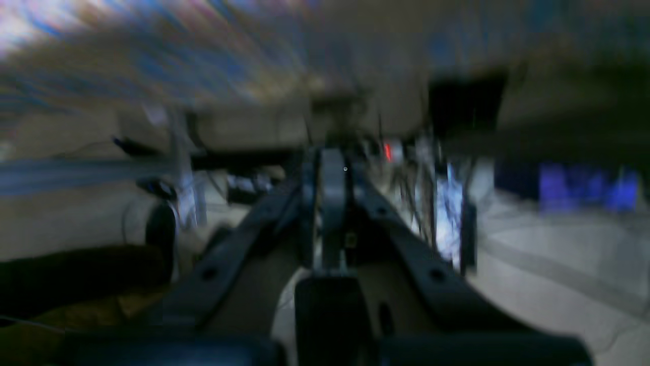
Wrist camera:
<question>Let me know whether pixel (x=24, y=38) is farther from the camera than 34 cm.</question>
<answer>no</answer>
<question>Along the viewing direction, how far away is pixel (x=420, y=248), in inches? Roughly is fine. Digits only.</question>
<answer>3</answer>
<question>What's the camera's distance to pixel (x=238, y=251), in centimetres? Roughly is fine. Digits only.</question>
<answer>7</answer>
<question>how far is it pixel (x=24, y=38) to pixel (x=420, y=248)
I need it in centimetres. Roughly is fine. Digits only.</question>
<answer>27</answer>
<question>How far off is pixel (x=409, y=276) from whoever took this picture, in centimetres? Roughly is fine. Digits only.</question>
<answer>6</answer>
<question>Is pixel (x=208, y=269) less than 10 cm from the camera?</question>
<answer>yes</answer>
